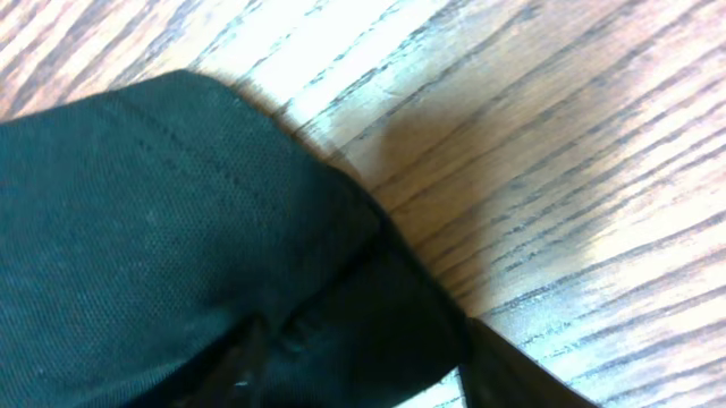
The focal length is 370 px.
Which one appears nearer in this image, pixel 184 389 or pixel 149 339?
pixel 184 389

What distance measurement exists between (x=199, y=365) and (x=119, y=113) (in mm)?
60

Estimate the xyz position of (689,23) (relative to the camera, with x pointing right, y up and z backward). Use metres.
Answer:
(0.070, 0.038, -0.077)

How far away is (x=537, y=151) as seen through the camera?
0.282ft

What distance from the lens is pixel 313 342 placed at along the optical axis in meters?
0.093

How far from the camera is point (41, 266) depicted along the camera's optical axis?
3.52 inches

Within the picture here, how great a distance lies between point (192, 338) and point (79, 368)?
0.100ft

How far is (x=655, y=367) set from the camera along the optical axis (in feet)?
0.305

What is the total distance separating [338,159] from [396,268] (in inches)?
1.20

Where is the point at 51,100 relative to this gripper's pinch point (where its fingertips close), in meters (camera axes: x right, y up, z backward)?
(-0.083, 0.062, -0.003)

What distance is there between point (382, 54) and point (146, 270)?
76 millimetres

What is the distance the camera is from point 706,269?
0.285 feet

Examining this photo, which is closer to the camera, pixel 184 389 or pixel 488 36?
pixel 184 389

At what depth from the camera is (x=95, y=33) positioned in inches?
3.65

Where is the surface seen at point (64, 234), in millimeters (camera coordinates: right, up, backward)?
(-72, -8, -88)

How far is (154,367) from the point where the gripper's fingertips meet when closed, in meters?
0.055

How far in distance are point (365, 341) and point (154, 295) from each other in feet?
0.174

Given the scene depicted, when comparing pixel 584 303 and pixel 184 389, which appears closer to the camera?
pixel 184 389

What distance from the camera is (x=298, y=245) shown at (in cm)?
8.9

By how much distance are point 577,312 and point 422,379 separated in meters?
0.043

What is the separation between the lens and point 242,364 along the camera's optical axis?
3.05 inches

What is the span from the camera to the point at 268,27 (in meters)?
0.087

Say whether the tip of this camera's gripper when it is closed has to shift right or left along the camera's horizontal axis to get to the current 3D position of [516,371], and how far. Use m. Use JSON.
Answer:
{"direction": "right", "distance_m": 0.028}

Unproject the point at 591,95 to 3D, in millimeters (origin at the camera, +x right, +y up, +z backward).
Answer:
(52, 24, -82)
